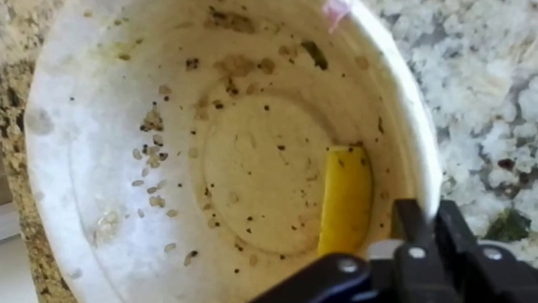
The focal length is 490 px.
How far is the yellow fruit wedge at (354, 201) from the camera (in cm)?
20.6
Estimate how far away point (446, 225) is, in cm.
15.6
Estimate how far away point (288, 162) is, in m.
0.239
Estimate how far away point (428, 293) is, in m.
0.103
